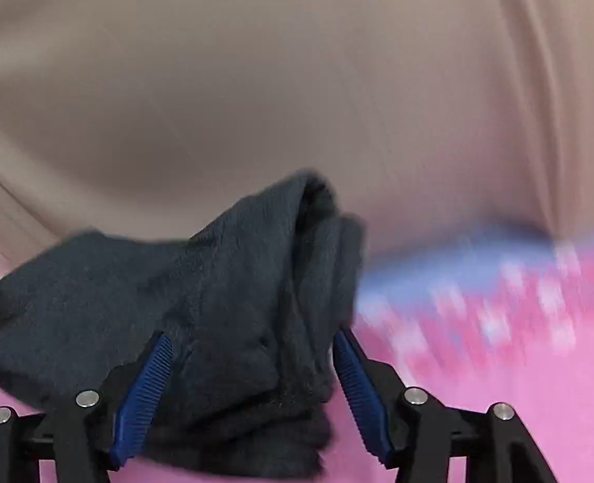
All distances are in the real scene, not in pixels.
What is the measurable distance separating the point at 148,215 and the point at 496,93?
0.395 meters

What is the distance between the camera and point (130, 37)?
0.220 meters

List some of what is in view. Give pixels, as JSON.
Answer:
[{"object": "pants", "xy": [200, 318]}]

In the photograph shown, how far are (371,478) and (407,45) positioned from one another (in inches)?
14.52

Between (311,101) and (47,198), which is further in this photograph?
(47,198)

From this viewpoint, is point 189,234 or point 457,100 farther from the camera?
point 189,234

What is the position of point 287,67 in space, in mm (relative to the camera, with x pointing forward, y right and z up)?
(236, -4, 143)

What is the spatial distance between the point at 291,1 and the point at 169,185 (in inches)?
8.60

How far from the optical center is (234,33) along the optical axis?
0.721 feet

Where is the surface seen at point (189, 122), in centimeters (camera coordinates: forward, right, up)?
(27.1, -9.7, 11.2)

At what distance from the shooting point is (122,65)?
237 millimetres

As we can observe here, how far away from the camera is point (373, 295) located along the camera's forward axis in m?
0.433

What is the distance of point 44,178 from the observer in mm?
341

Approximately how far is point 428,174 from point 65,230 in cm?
48.7

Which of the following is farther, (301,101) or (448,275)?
(448,275)

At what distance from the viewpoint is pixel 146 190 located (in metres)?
0.320

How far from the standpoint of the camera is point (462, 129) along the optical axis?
264 mm

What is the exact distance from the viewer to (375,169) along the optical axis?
29.0 cm
